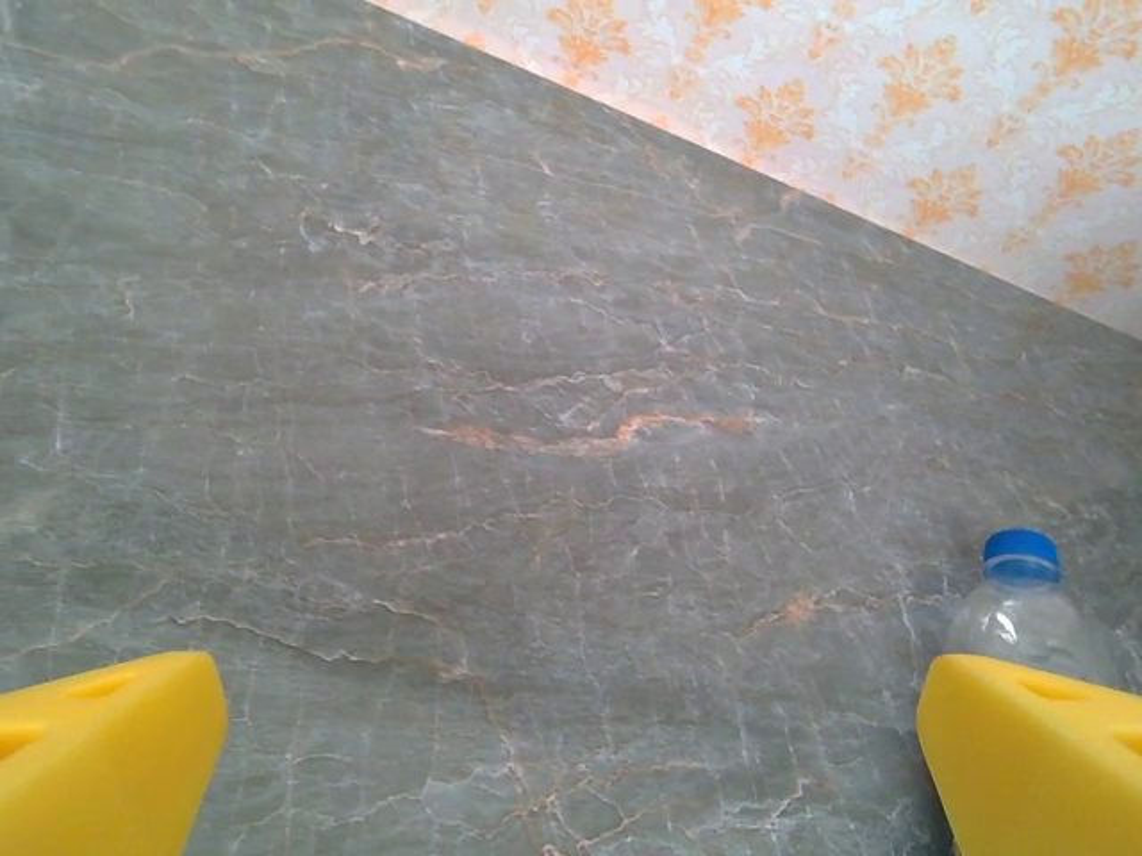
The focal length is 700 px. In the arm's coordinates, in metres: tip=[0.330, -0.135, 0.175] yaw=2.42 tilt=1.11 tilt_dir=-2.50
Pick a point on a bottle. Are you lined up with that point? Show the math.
Bottle: at (1017, 616)
Spot straight below the gripper: (383, 825)
Gap right in the picture: about 0.272 m
Gap up in the picture: about 0.090 m
Picture right, in the arm's axes = (cos(yaw), sin(yaw)) = (cos(2.42), sin(2.42)) = (-0.751, 0.661)
Picture up, in the arm's axes = (-sin(yaw), cos(yaw)) = (-0.661, -0.751)
Move = gap right * picture right + gap up * picture up = 0.272 * (-0.751, 0.661) + 0.090 * (-0.661, -0.751) = (-0.264, 0.112) m
Target = tip + move = (0.330, -0.135) + (-0.264, 0.112) = (0.066, -0.023) m
Distance to move = sqrt((-0.264)^2 + 0.112^2) = 0.287 m
Lined up (within 0.02 m)? 0.287 >= 0.02, so no
